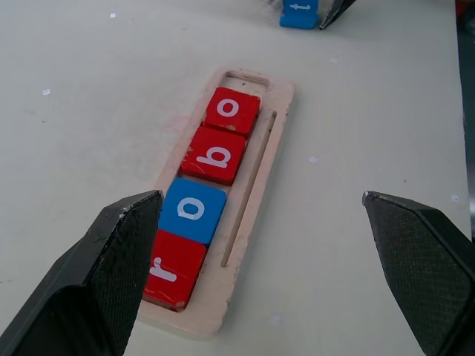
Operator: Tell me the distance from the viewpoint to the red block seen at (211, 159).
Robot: Approx. 17.3cm
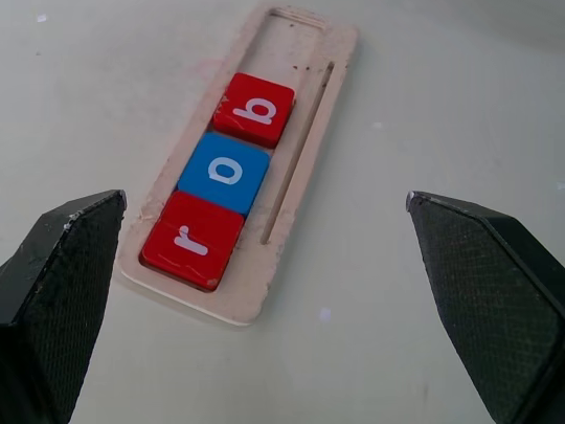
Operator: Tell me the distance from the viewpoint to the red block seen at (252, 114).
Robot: Approx. 19.2cm
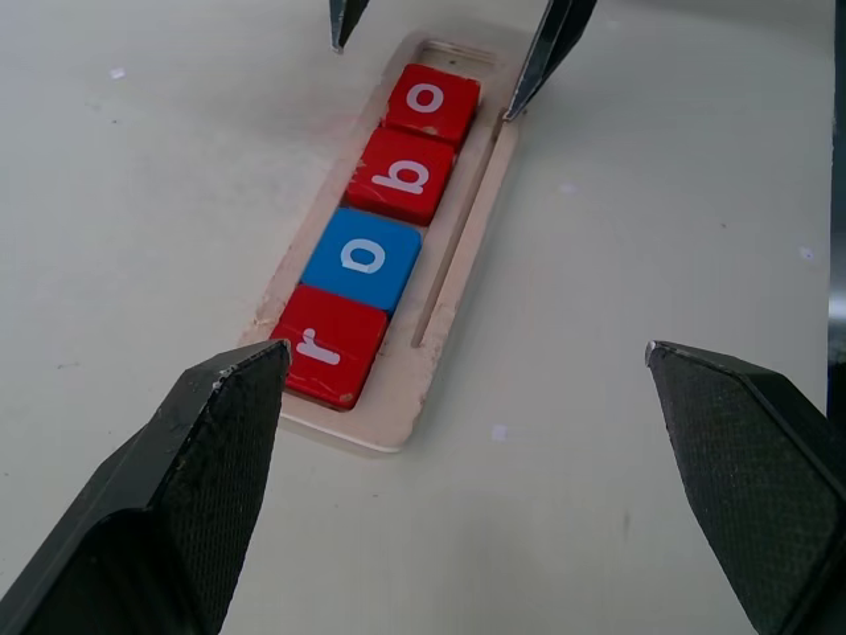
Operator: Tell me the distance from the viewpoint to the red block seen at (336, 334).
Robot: Approx. 16.0cm
